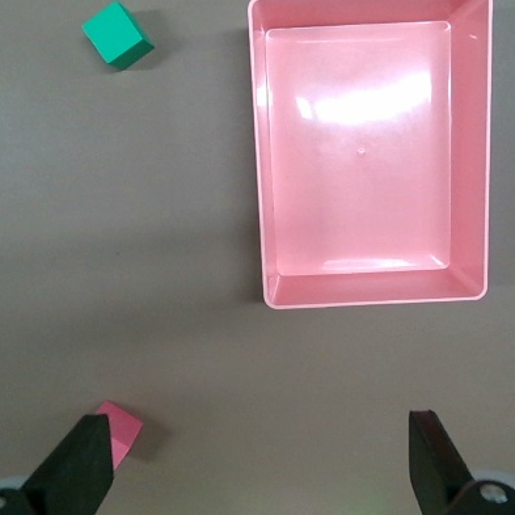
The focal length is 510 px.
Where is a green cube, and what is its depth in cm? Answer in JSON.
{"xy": [121, 39], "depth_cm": 54.9}
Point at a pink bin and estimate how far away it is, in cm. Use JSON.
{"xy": [374, 79], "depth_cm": 59.6}
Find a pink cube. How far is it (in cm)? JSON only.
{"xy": [126, 426], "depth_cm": 65.2}
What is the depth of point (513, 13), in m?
0.582
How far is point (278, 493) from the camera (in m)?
0.695
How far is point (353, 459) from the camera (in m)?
0.685
